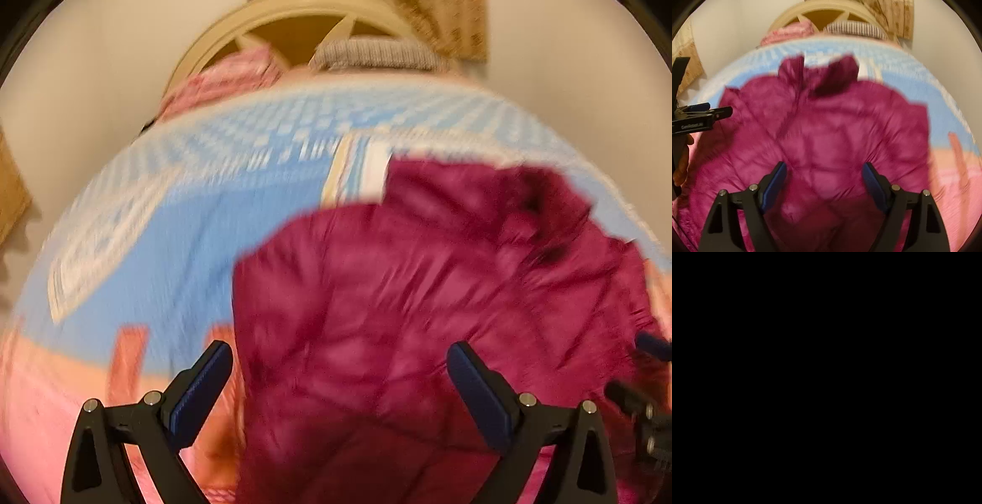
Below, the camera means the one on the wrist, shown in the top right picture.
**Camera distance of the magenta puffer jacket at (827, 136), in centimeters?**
13

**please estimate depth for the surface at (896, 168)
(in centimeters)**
10

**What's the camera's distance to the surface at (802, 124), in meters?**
0.14

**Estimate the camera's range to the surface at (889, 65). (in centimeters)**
34

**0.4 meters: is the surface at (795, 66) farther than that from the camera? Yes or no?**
no

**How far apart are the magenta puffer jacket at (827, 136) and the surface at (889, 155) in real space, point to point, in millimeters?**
70

